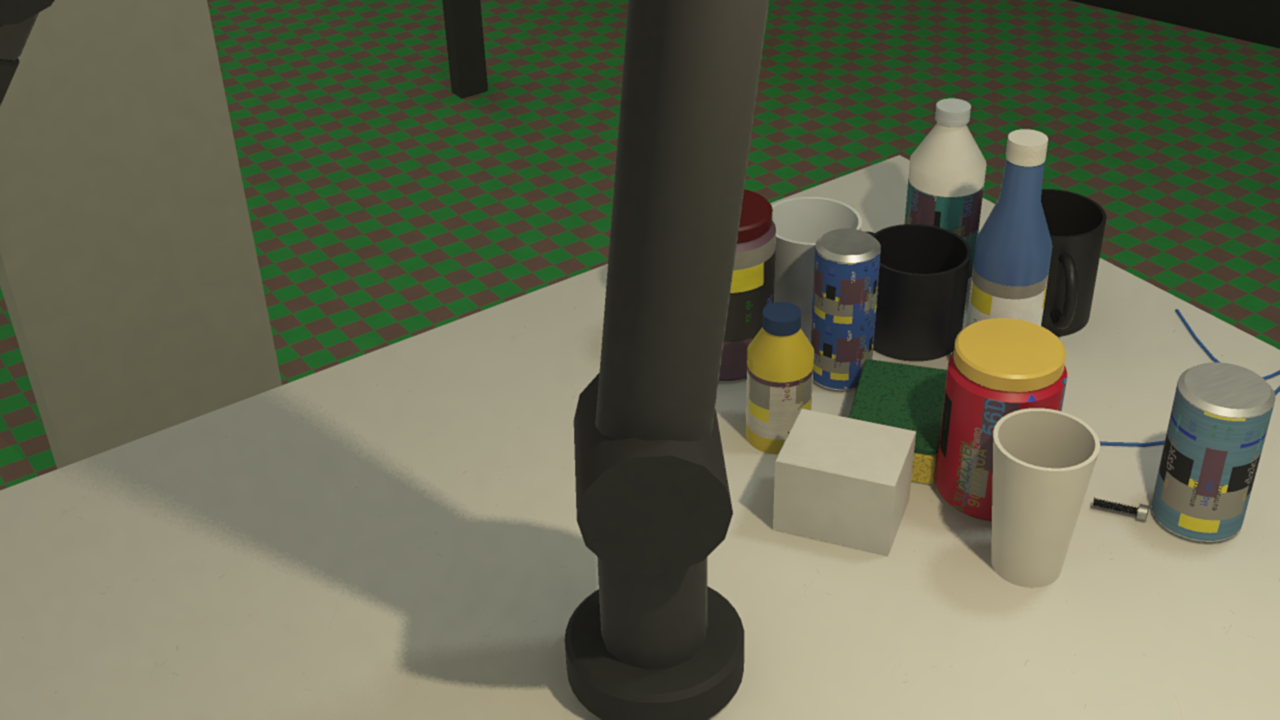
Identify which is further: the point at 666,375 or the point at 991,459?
the point at 991,459

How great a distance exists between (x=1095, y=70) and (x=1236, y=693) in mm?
2723

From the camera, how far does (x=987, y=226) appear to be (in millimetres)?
1194

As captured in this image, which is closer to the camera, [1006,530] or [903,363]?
[1006,530]

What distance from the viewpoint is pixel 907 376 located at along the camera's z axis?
48.53 inches

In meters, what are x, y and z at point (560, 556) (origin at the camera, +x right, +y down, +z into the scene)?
(-0.059, 0.146, 1.113)

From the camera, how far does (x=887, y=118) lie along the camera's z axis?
3.285 m

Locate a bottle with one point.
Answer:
(777, 377)

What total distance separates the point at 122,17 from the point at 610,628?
1.325 metres

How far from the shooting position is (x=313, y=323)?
2.649m

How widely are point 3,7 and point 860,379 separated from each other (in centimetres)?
71.9

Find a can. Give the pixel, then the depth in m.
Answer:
(844, 306), 1.225 m

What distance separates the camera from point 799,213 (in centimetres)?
135.3

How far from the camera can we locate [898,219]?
5.002 ft

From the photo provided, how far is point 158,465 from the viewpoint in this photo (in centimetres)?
121.6

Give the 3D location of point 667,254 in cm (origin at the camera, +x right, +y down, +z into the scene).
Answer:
(1.5, -5.6, 79.5)

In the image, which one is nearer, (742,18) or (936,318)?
(742,18)

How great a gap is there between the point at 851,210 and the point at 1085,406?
264mm

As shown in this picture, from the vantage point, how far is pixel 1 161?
6.345 ft
